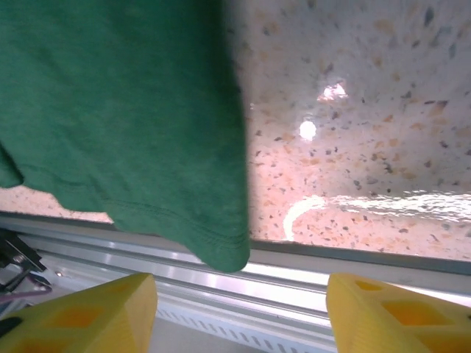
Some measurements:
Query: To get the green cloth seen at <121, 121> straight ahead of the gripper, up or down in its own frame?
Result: up
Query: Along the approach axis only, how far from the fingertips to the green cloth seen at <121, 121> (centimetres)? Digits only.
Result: 4.8
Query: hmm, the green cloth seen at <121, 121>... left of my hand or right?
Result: left
